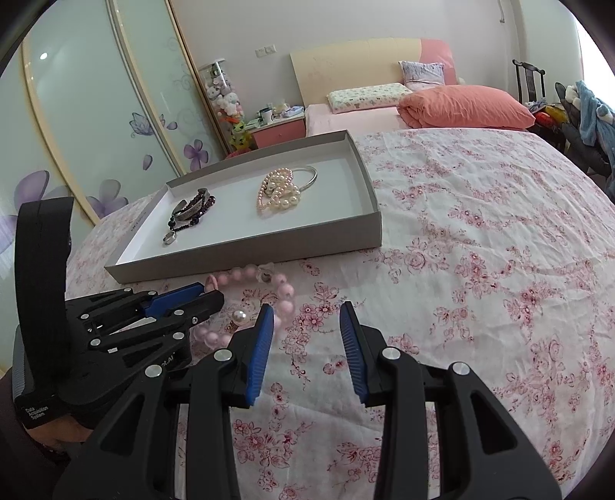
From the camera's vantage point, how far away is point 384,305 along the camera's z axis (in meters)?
0.149

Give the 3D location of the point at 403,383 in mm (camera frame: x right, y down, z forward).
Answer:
(30, 41, 61)

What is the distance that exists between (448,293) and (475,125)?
1110 millimetres

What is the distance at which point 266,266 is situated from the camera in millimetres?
197

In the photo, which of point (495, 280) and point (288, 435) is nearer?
point (288, 435)

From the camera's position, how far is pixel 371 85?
165.3 cm

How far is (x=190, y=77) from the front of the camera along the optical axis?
5.012 feet

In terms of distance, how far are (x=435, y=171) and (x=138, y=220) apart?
42.0 cm

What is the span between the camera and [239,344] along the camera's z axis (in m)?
0.087

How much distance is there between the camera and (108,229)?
41.9 centimetres

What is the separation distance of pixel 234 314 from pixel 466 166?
0.305m

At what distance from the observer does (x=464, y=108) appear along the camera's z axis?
0.757 m

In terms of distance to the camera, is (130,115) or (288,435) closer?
(288,435)

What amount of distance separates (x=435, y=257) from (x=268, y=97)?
7.300 ft

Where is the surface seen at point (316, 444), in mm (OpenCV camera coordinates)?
(5, 106, 97)

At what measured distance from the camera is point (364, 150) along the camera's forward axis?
32.2cm
